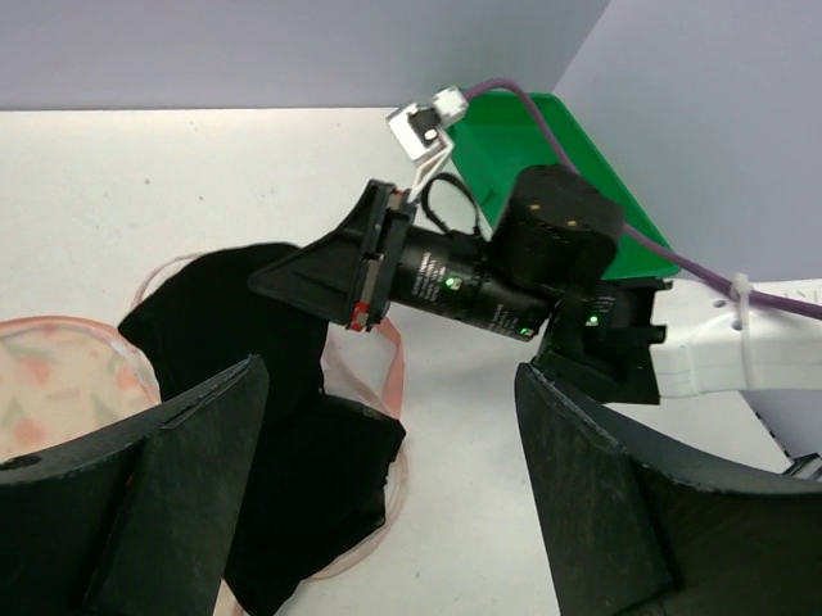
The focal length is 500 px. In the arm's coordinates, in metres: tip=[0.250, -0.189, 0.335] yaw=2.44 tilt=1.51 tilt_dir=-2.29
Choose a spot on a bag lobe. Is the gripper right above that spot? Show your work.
Bag lobe: pixel (64, 377)
Spot straight below the gripper: (258, 549)
Gap right in the picture ≈ -0.179 m
Gap up in the picture ≈ 0.120 m
Picture right, in the arm's axes = (cos(yaw), sin(yaw)) = (cos(2.44), sin(2.44)) = (-0.764, 0.645)
Picture up, in the arm's axes = (-sin(yaw), cos(yaw)) = (-0.645, -0.764)
Move = gap right × picture right + gap up × picture up = -0.179 × (-0.764, 0.645) + 0.120 × (-0.645, -0.764) = (0.059, -0.207) m
Goal = tip + move = (0.250, -0.189) + (0.059, -0.207) = (0.309, -0.396) m
Distance to move = √(0.059² + (-0.207)²) = 0.215 m
Lined up (within 0.02 m)? 0.215 ≥ 0.02, so no
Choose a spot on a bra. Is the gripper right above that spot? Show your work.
Bra: pixel (289, 494)
Spot straight below the gripper: (258, 549)
Gap right in the picture ≈ 0.016 m
Gap up in the picture ≈ 0.041 m
Picture right, in the arm's axes = (cos(yaw), sin(yaw)) = (cos(2.44), sin(2.44)) = (-0.764, 0.645)
Picture up, in the arm's axes = (-sin(yaw), cos(yaw)) = (-0.645, -0.764)
Move = gap right × picture right + gap up × picture up = 0.016 × (-0.764, 0.645) + 0.041 × (-0.645, -0.764) = (-0.039, -0.021) m
Goal = tip + move = (0.250, -0.189) + (-0.039, -0.021) = (0.211, -0.210) m
Distance to move = √((-0.039)² + (-0.021)²) = 0.044 m
Lined up (within 0.02 m)? 0.044 ≥ 0.02, so no
